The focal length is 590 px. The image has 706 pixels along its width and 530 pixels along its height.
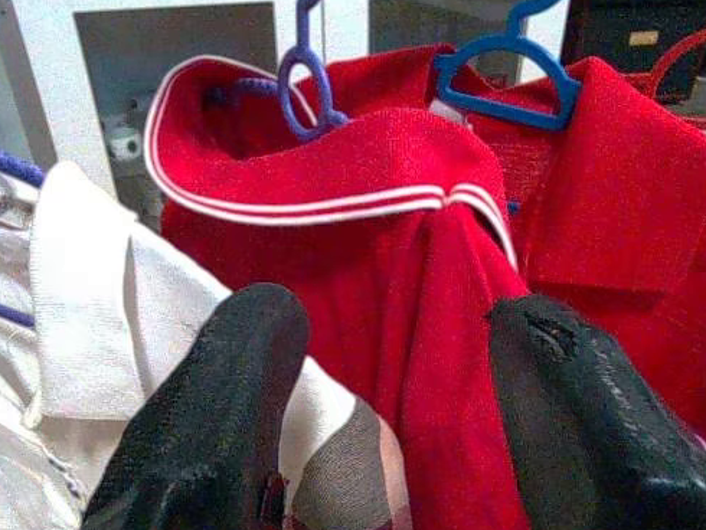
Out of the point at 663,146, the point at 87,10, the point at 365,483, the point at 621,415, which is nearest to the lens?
the point at 621,415

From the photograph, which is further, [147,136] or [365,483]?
[147,136]

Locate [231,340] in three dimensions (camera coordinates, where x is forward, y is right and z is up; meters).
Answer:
(0.079, -0.017, -0.010)

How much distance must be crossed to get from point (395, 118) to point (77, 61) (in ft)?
2.014

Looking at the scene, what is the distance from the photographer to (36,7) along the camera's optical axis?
64.1 cm

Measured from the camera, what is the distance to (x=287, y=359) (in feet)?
0.296

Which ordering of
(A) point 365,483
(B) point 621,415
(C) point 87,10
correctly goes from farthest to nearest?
(C) point 87,10
(A) point 365,483
(B) point 621,415

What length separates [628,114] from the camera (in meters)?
0.255

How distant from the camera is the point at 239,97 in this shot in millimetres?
295

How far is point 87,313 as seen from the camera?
17.4 centimetres

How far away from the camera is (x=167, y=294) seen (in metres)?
0.170

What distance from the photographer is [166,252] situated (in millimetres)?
168

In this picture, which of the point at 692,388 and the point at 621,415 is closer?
the point at 621,415

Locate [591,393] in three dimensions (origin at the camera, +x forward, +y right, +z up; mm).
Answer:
(68, 28, -15)

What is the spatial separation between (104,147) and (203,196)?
1.869 ft

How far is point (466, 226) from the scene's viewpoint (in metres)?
0.191

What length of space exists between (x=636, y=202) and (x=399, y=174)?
0.417 feet

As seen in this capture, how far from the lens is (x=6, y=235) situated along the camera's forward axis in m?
0.217

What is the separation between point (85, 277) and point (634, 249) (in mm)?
233

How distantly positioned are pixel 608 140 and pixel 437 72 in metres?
0.096

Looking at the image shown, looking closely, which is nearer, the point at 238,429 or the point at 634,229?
the point at 238,429

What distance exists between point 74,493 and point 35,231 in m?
0.159

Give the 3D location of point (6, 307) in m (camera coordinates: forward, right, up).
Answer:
(0.233, -0.141, -0.017)
